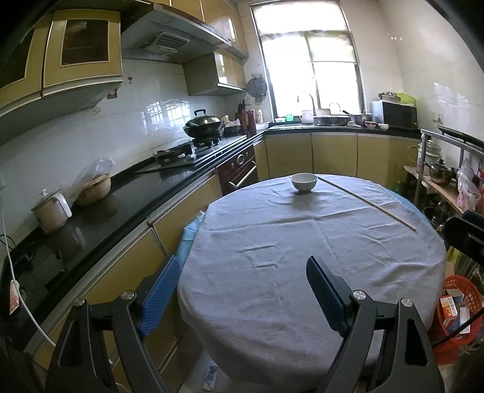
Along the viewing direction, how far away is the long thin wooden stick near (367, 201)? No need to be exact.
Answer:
0.58m
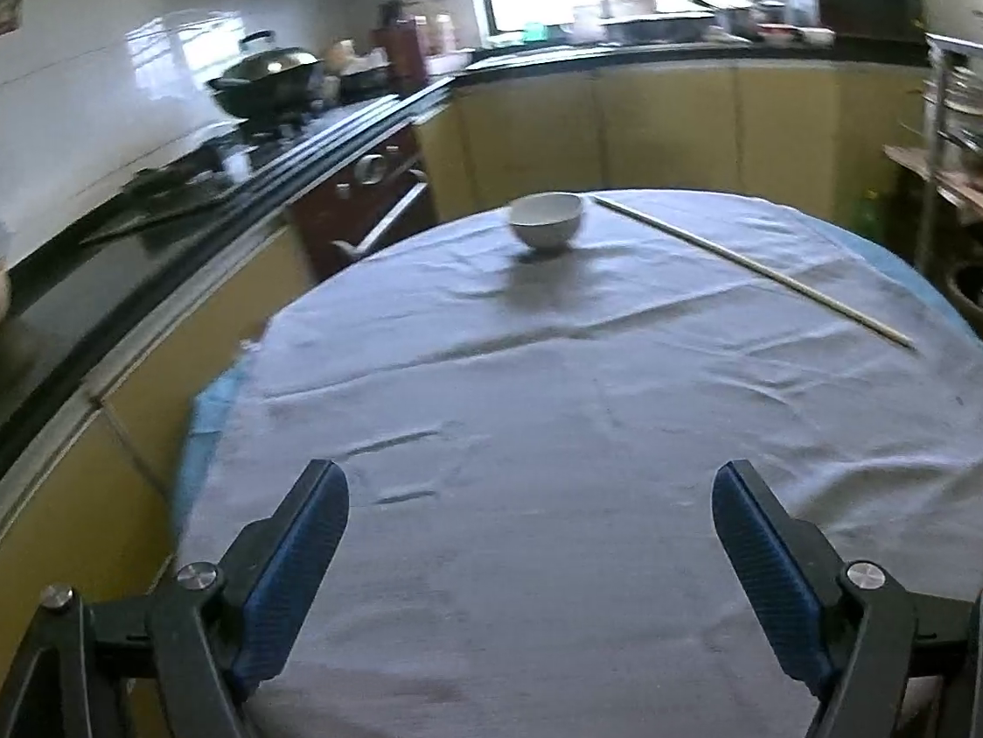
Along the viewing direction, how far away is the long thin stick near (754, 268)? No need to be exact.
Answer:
0.61m
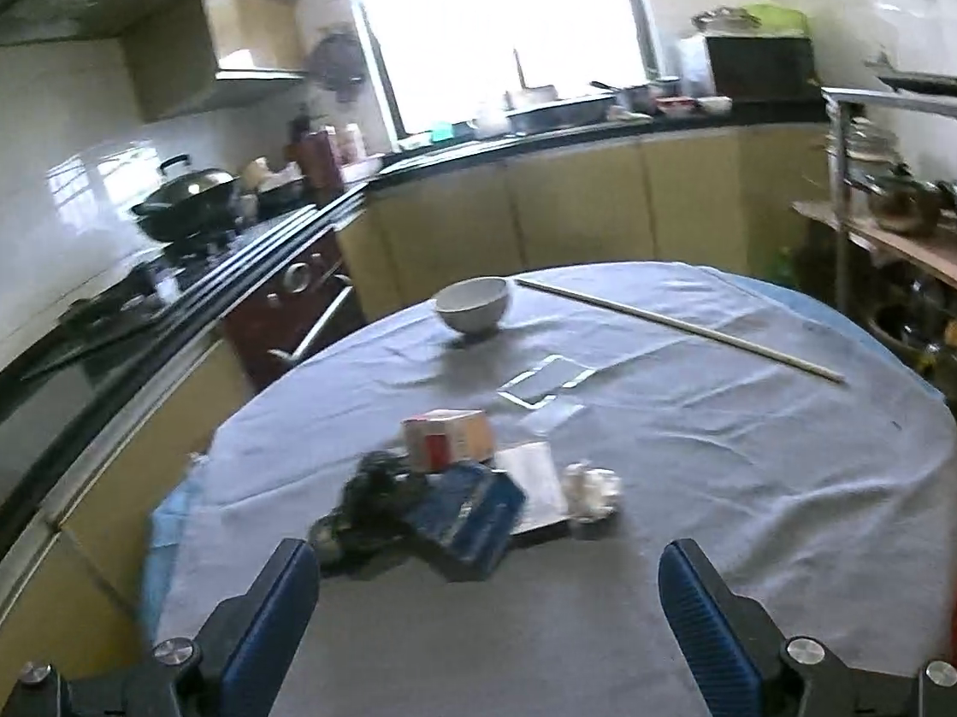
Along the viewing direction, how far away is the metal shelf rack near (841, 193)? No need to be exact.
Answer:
0.88m
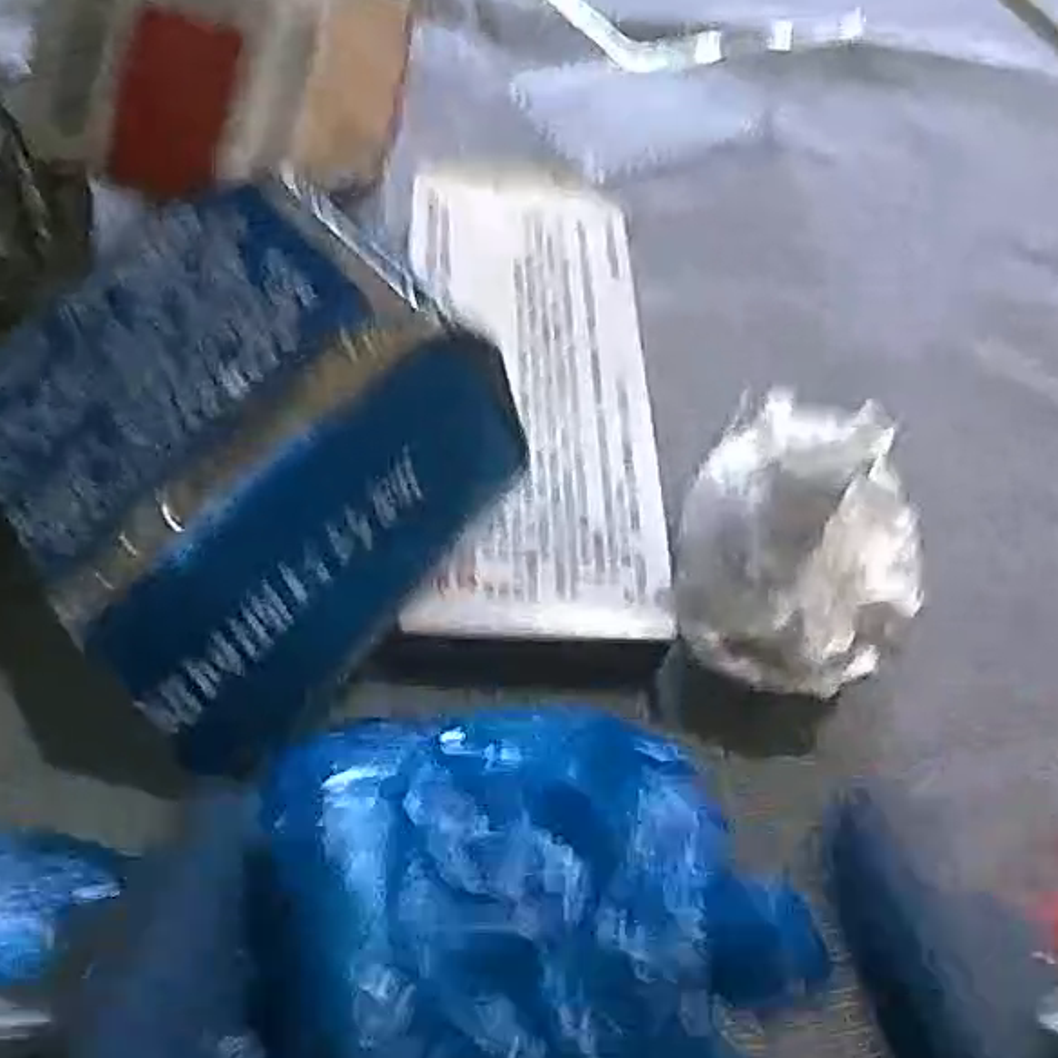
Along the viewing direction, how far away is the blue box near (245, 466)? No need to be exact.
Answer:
0.14m
